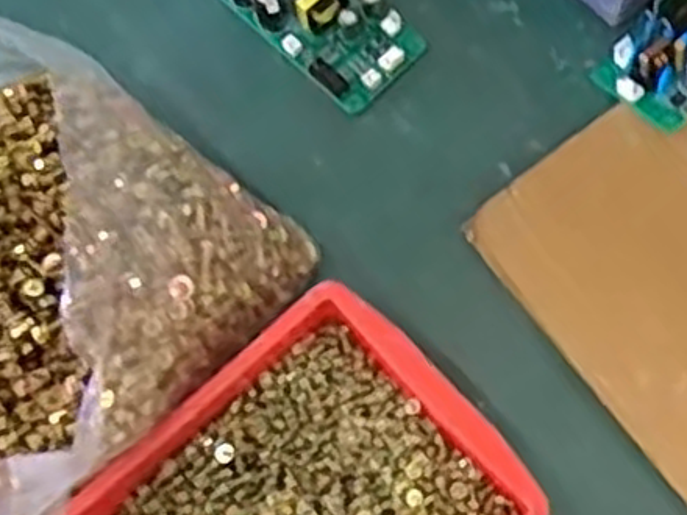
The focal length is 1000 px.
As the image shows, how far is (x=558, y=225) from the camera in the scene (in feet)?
1.533

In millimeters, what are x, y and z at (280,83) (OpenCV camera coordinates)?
(-31, -87, 510)

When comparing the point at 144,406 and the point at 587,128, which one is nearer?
the point at 144,406

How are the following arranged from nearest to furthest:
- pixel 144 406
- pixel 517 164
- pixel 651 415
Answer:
1. pixel 144 406
2. pixel 651 415
3. pixel 517 164

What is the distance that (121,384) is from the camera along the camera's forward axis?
0.395m

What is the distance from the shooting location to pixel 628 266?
461mm

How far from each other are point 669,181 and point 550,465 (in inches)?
5.83

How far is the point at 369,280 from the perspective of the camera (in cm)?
47.6

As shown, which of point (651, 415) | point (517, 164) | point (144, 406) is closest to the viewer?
point (144, 406)

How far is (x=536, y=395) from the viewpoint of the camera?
455mm

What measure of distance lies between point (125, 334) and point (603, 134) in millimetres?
243

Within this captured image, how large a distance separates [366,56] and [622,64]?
129 millimetres

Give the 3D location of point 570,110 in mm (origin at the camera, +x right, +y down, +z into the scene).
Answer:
(114, -74, 497)

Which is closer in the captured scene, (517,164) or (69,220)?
(69,220)

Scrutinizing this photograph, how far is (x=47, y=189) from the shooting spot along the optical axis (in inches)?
17.01

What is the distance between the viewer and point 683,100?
47.6cm

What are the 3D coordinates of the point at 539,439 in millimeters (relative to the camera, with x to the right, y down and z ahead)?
(90, 83, 450)

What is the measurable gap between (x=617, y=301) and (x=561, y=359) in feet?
0.124

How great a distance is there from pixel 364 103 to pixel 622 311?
0.163 meters

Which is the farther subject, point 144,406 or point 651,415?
point 651,415

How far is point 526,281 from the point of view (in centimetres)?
46.5

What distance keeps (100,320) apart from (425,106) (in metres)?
0.193

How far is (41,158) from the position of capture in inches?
17.04
